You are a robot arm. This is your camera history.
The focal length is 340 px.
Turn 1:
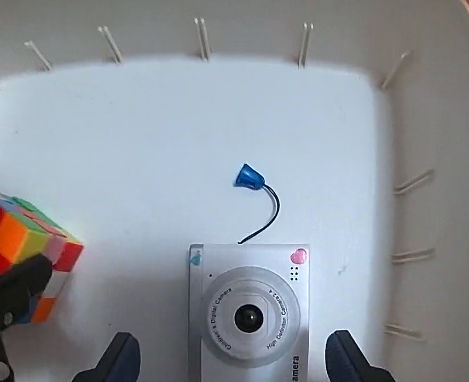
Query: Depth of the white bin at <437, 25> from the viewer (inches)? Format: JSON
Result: {"answer_in": 5.4}
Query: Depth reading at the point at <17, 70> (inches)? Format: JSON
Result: {"answer_in": 8.0}
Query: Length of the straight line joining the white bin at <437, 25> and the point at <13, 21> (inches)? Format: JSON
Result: {"answer_in": 9.6}
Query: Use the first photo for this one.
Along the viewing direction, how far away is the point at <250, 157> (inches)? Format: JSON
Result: {"answer_in": 6.8}
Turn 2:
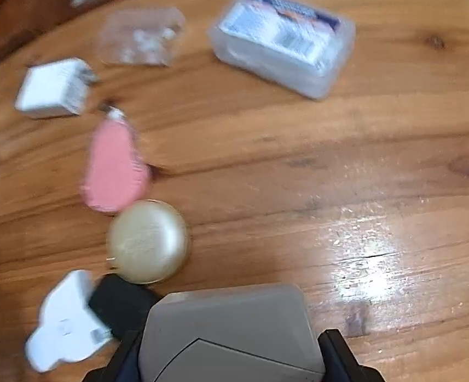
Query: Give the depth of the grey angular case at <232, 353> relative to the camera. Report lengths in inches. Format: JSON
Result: {"answer_in": 3.6}
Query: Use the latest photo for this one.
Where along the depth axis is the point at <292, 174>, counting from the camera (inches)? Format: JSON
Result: {"answer_in": 8.4}
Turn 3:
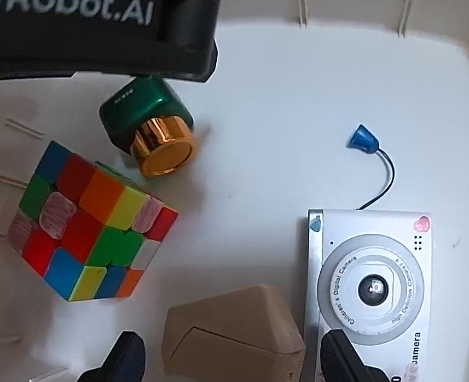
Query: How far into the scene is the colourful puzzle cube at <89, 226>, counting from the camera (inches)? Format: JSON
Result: {"answer_in": 4.7}
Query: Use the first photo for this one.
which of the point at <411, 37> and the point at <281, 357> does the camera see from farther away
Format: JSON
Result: {"answer": "point at <411, 37>"}
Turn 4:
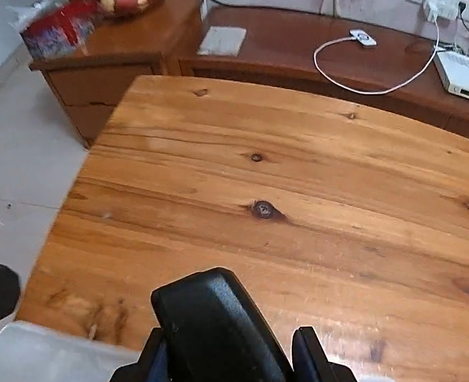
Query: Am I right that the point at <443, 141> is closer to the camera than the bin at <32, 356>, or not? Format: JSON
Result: {"answer": false}
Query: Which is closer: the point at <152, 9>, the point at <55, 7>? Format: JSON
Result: {"answer": "point at <55, 7>"}
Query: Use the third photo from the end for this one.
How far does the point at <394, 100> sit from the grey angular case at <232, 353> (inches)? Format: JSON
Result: {"answer_in": 7.9}
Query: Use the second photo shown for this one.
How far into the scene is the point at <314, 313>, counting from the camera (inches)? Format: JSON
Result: {"answer_in": 7.4}
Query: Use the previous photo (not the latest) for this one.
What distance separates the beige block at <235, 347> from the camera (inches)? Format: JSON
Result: {"answer_in": 4.7}
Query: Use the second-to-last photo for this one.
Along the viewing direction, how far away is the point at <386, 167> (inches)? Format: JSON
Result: {"answer_in": 5.9}
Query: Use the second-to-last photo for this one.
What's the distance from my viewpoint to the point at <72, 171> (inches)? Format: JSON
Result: {"answer_in": 5.0}
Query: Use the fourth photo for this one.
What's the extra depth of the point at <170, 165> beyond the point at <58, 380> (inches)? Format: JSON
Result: {"answer_in": 5.2}
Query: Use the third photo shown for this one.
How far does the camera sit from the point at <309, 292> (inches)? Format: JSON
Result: {"answer_in": 5.1}
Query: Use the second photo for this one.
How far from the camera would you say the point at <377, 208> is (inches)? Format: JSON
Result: {"answer_in": 7.7}
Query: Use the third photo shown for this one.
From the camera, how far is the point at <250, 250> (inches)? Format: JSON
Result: {"answer_in": 6.1}
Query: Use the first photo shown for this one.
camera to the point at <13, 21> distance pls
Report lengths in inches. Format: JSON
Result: {"answer_in": 6.4}
